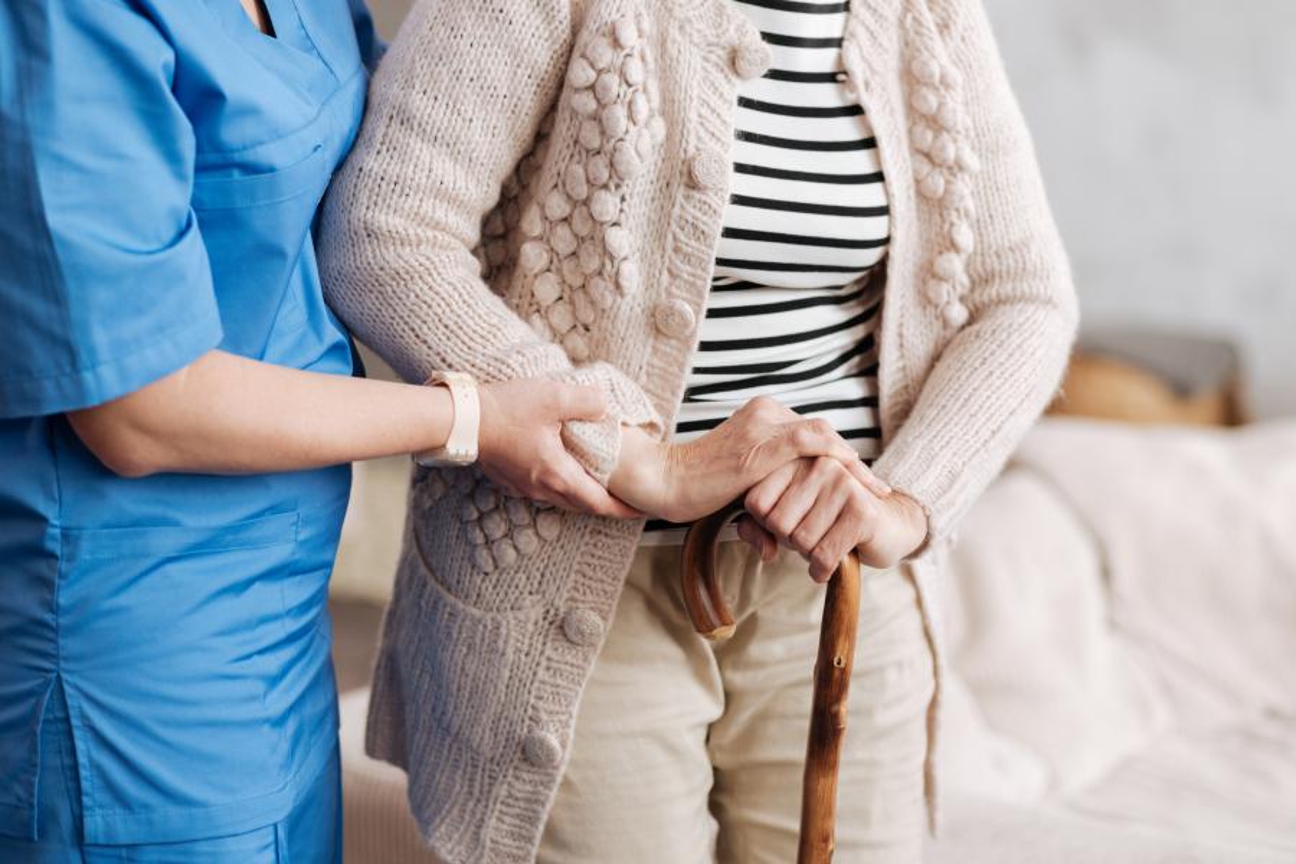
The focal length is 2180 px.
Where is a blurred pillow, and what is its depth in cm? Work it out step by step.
Location: (1034, 653)
Edges: (1017, 468), (1049, 791)
Size in pixels = sqrt((1049 - 1017)^2 + (791 - 468)^2) = 325 px
True size ≈ 41.9 cm
Depth = focal length * true size / size in pixels = 2180 * 41.9 / 325 = 281.1 cm
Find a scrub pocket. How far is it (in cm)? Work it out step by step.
Location: (174, 674)
Edges: (163, 838), (183, 527)
Size in pixels = sqrt((183 - 163)^2 + (838 - 527)^2) = 312 px
True size ≈ 19.3 cm
Depth = focal length * true size / size in pixels = 2180 * 19.3 / 312 = 134.9 cm
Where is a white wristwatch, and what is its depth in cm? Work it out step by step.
Location: (460, 425)
Edges: (450, 464), (462, 372)
Size in pixels = sqrt((462 - 450)^2 + (464 - 372)^2) = 93 px
True size ≈ 6.0 cm
Depth = focal length * true size / size in pixels = 2180 * 6.0 / 93 = 140.6 cm
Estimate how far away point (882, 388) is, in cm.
157.3
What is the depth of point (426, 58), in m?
1.448
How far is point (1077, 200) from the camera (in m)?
3.863
